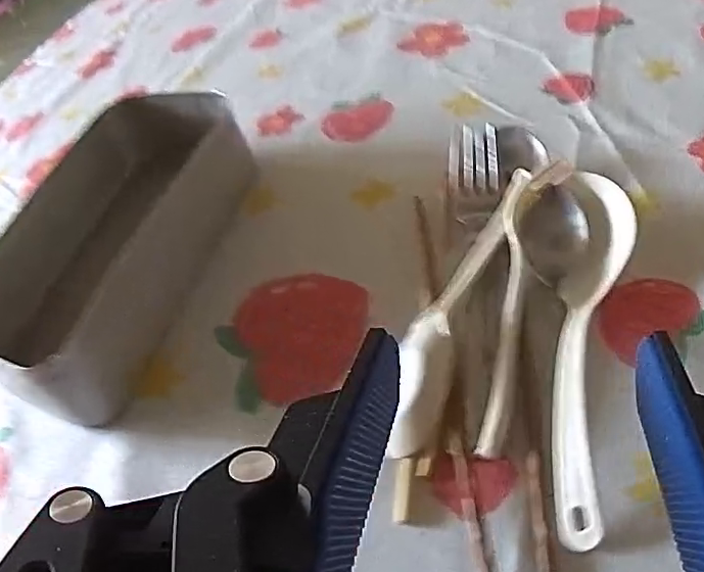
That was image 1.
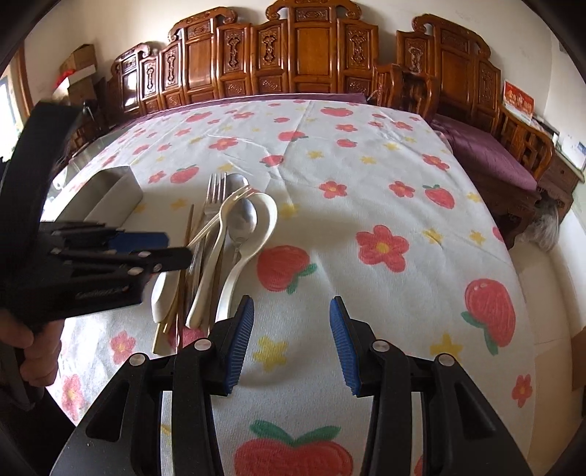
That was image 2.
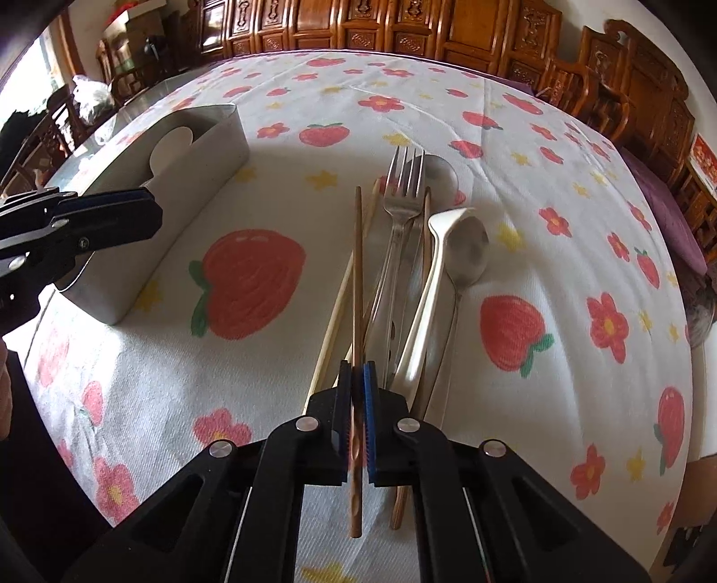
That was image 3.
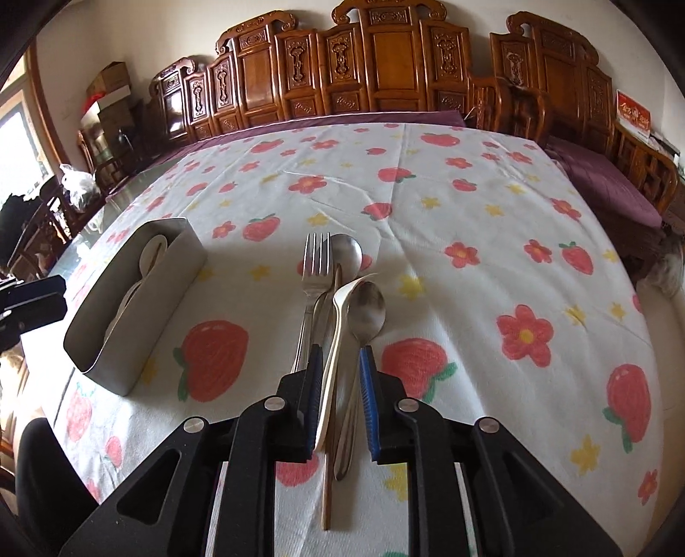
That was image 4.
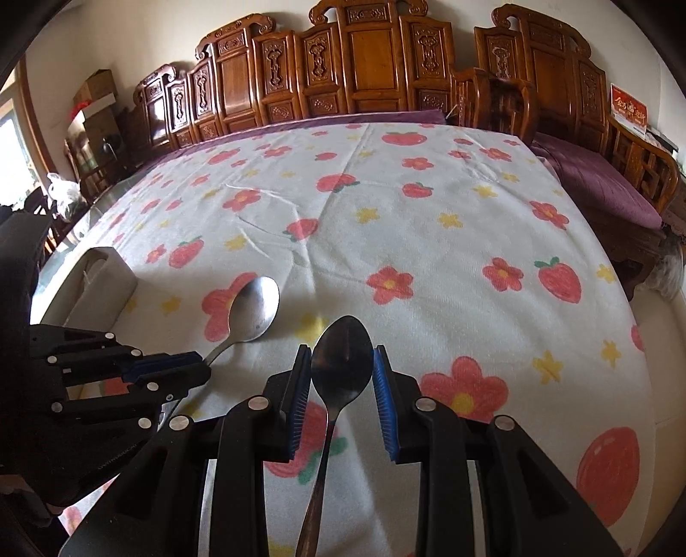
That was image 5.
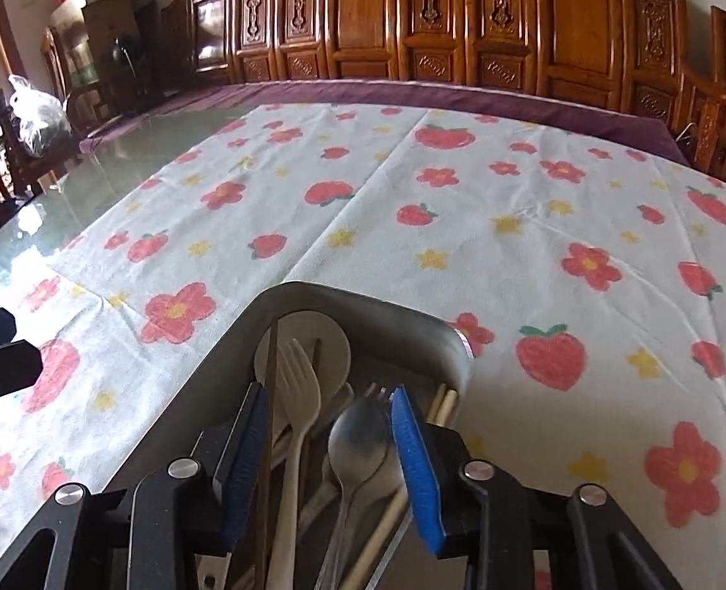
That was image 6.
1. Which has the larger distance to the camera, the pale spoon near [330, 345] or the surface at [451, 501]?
The pale spoon near [330, 345].
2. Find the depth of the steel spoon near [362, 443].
7.1 inches.
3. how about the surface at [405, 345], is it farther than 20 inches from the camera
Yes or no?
No.
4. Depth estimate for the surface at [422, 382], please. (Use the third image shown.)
5.1 inches.
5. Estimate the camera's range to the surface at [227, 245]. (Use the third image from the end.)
11.7 inches.
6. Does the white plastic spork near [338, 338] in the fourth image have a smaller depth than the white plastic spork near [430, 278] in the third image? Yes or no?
No.
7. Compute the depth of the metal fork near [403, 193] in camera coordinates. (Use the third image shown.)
6.9 inches.
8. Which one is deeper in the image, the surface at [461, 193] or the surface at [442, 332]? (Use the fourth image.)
The surface at [461, 193].
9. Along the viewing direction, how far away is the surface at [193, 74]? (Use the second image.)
40.2 inches.
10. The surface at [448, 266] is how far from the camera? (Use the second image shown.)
7.4 inches.
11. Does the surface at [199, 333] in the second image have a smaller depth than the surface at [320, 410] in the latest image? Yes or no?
Yes.
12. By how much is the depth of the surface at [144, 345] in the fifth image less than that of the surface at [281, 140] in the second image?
7.0 inches.
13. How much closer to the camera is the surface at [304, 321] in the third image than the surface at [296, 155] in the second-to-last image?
9.7 inches.
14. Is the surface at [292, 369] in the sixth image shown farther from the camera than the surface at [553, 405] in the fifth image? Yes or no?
Yes.
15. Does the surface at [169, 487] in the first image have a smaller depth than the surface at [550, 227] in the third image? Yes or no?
No.
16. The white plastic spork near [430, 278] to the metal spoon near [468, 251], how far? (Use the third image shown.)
1.4 inches.
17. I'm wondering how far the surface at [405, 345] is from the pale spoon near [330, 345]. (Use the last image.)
1.7 inches.
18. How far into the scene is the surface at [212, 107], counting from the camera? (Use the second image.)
22.9 inches.
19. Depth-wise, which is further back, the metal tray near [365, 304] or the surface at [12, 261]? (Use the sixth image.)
The surface at [12, 261].
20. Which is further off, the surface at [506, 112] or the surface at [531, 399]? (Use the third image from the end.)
The surface at [506, 112].
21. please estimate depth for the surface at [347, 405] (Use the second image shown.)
4.9 inches.
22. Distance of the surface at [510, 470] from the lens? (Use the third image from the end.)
1.9 inches.
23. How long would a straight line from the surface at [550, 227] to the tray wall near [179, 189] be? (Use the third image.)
11.5 inches.
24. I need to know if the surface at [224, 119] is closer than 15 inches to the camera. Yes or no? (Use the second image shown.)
No.
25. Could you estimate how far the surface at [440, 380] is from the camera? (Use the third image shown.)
5.2 inches.
